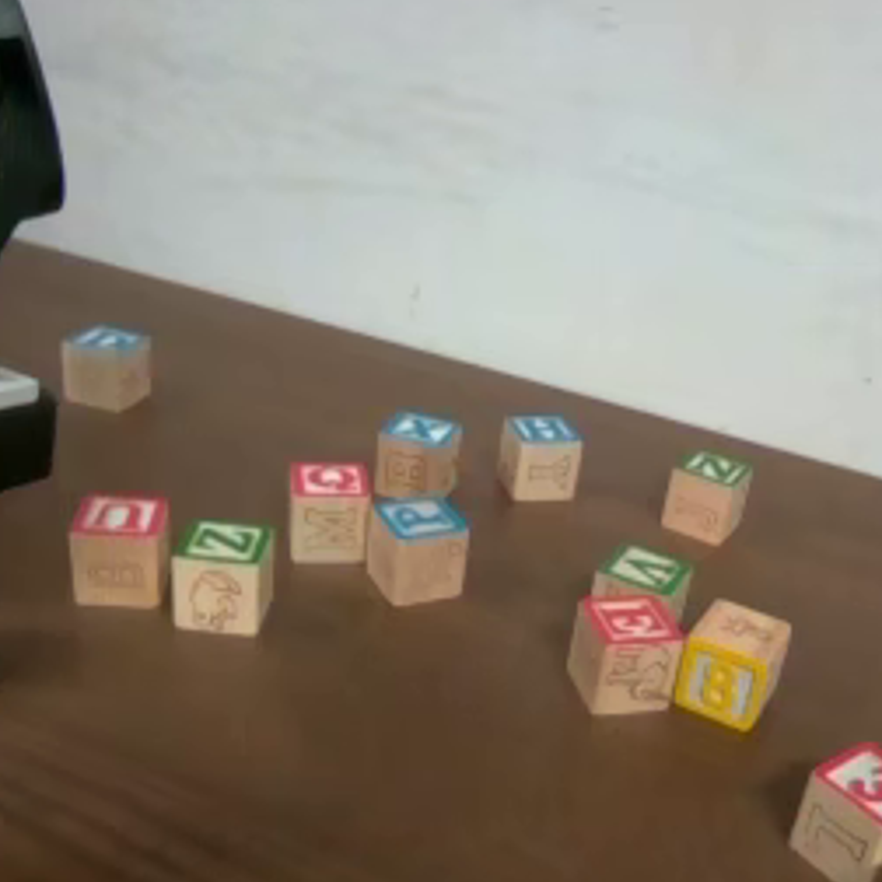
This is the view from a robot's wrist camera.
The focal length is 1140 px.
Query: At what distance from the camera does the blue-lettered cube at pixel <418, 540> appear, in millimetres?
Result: about 434 mm
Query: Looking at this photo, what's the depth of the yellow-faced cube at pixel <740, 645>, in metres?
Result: about 0.400 m
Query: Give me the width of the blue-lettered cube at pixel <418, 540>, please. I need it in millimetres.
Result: about 38 mm
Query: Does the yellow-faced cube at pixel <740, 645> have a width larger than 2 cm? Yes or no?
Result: yes
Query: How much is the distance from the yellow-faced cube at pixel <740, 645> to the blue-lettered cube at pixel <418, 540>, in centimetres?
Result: about 12.8 cm
